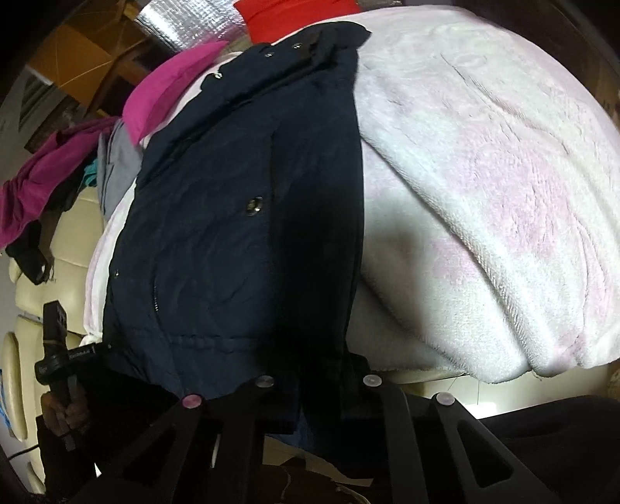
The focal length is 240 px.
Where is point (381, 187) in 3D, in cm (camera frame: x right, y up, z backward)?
(4.0, 5.0, -13.2)

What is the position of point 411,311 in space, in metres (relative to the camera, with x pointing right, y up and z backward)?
(0.049, -0.020, -0.111)

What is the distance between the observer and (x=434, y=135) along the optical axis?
5.04 inches

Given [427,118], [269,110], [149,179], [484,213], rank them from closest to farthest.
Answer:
1. [484,213]
2. [427,118]
3. [269,110]
4. [149,179]

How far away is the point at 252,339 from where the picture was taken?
0.479 ft

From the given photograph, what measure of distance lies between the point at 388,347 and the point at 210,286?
0.131 m

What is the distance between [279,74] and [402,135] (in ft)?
0.544

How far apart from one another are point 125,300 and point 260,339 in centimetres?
24.2

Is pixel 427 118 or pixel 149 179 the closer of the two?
pixel 427 118

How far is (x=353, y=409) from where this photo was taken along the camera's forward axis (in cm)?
6.4

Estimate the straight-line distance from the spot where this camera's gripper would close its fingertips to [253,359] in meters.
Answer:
0.047

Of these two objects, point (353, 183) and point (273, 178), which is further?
point (273, 178)

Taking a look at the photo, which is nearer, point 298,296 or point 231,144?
point 298,296

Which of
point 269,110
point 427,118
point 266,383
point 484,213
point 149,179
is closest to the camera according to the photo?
point 266,383

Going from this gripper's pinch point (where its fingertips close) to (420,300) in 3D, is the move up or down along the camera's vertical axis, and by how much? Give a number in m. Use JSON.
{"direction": "up", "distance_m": 0.022}

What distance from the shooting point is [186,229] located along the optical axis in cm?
19.7

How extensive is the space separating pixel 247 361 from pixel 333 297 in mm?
76

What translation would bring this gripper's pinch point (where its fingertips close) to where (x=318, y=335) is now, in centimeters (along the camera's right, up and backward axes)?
(0.1, 0.4, 1.4)

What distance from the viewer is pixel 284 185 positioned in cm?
15.5

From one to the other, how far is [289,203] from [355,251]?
57 millimetres

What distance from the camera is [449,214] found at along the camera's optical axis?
113 millimetres

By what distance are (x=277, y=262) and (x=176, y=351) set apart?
0.139m

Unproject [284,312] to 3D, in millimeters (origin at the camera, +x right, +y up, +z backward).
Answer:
(-17, -24, -135)

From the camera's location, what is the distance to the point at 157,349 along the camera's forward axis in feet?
0.665

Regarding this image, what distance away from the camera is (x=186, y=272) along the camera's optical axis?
0.184 meters

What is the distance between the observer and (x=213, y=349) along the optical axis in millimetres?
163

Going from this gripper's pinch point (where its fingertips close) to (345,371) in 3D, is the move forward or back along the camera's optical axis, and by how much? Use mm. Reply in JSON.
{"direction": "back", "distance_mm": 48}
